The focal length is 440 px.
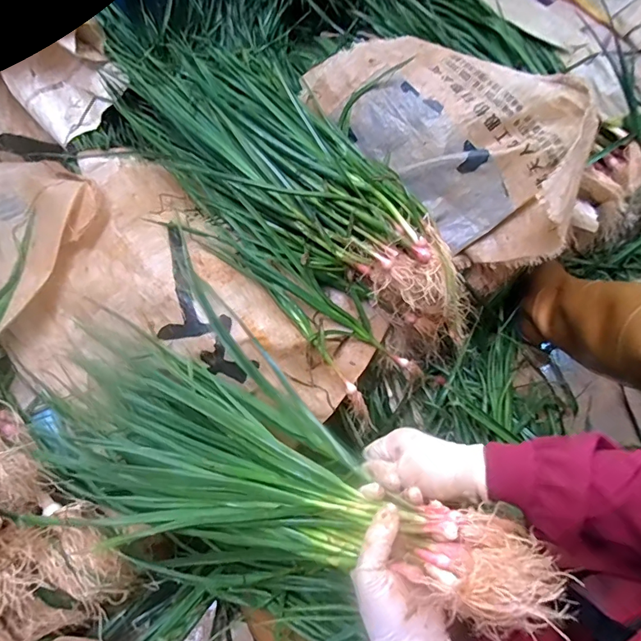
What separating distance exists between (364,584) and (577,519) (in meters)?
0.18

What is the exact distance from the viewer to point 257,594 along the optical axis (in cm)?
56.0

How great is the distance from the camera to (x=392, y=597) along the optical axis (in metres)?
0.34

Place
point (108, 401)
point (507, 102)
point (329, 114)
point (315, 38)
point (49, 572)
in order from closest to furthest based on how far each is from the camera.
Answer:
point (49, 572)
point (108, 401)
point (507, 102)
point (329, 114)
point (315, 38)

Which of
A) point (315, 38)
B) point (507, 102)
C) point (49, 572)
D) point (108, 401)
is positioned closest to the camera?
point (49, 572)

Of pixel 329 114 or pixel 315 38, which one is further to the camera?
pixel 315 38

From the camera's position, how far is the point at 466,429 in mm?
711

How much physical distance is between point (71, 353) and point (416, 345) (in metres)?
0.53

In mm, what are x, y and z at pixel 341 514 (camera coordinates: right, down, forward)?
(18, 168, 384)

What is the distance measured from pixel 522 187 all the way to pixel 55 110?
77.0cm

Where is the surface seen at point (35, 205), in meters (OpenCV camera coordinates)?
(-0.411, -0.165, 0.639)

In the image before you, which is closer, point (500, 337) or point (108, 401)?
point (108, 401)

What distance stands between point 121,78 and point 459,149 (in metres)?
0.56

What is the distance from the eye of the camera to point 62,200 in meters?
0.62

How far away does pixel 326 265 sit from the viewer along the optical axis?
0.64 m

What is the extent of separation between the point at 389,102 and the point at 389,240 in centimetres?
22.3

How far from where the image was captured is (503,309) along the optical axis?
2.607ft

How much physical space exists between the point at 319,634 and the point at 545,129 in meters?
0.71

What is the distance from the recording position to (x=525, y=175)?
0.62m

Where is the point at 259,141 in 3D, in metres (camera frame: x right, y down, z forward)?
(-0.086, -0.253, 0.627)

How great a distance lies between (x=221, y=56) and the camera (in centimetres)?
71.8

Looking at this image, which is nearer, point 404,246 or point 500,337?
point 404,246

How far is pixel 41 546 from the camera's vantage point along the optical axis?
47.9 cm
